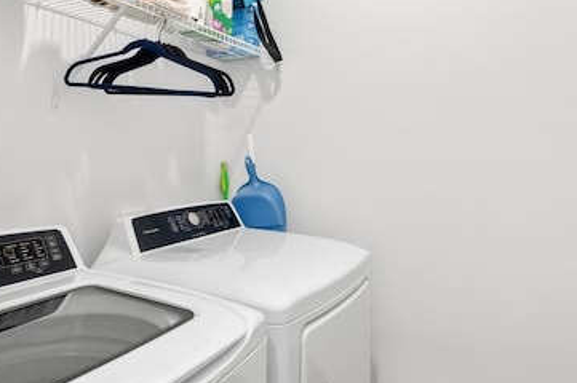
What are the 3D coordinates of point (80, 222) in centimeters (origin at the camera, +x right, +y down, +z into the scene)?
(-70, 10, 156)

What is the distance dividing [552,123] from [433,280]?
736 millimetres

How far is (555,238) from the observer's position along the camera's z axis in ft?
5.33

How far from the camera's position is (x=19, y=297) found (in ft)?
3.56

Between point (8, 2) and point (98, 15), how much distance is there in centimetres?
28

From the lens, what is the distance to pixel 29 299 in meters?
1.08

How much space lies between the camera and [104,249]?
4.94 ft

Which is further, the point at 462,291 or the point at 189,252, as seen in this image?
the point at 462,291

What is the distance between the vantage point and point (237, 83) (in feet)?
7.19

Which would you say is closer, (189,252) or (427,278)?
(189,252)

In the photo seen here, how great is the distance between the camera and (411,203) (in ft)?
6.10

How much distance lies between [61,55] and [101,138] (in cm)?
30

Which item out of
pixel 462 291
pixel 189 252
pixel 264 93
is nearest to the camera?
pixel 189 252

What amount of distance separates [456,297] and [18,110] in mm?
1662

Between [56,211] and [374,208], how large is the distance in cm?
120

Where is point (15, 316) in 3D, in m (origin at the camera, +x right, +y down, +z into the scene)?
(-0.59, 0.27, 1.01)

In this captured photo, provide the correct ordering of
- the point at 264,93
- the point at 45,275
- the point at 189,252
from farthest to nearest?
the point at 264,93 > the point at 189,252 > the point at 45,275

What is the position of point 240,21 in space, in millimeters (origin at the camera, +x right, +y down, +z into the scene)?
(-206, -738, 1935)

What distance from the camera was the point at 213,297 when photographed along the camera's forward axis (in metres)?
1.13

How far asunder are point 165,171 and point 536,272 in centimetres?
148

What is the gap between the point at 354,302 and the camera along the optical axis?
4.77 feet

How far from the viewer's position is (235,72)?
2.19 meters

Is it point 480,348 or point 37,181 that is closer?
point 37,181
